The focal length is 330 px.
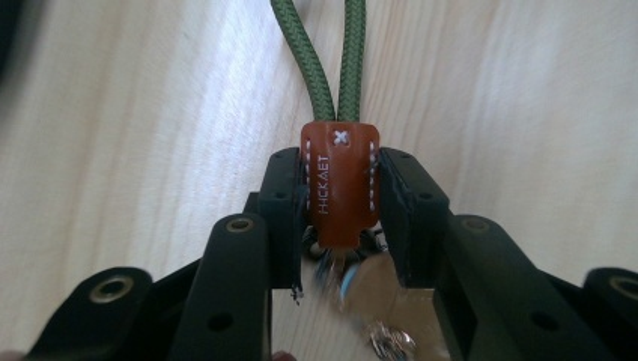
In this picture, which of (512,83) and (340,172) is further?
(512,83)

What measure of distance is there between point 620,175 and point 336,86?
12.3 cm

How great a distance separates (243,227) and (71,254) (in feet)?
0.299

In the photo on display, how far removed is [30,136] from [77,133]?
0.056 feet

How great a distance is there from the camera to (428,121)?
0.130m

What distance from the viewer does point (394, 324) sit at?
0.336ft

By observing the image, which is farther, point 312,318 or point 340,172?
point 312,318

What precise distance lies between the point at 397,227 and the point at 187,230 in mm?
83

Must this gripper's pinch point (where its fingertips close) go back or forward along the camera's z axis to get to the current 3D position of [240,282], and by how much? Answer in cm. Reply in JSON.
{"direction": "back", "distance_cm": 4.9}

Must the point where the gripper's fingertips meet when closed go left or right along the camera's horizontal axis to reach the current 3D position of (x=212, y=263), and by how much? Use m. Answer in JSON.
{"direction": "left", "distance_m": 0.025}

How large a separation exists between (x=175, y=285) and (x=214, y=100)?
7.9 centimetres

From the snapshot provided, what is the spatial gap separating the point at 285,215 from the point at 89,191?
3.61 inches

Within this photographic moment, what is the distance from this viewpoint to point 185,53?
0.126 metres

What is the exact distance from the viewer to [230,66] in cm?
12.7

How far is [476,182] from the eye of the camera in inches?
5.16

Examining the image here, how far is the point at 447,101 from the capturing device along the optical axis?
0.131 metres

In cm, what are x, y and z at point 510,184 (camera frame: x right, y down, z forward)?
(7.8, 0.1, 13.2)

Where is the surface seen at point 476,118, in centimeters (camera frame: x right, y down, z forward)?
(6.3, -2.5, 13.1)

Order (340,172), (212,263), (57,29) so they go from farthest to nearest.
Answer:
1. (57,29)
2. (340,172)
3. (212,263)

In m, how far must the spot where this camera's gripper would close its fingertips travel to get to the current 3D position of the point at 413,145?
0.041

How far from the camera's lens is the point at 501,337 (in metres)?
0.051

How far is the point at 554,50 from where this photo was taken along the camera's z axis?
13.2cm

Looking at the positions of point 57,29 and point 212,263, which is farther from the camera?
point 57,29

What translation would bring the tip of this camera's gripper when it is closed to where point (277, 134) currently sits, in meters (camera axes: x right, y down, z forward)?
(-0.021, -0.013, 0.020)

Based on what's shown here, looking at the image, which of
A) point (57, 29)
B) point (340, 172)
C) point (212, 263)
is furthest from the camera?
point (57, 29)

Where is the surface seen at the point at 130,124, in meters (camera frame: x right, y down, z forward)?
(-0.073, -0.022, 0.125)

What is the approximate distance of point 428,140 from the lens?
5.13 inches
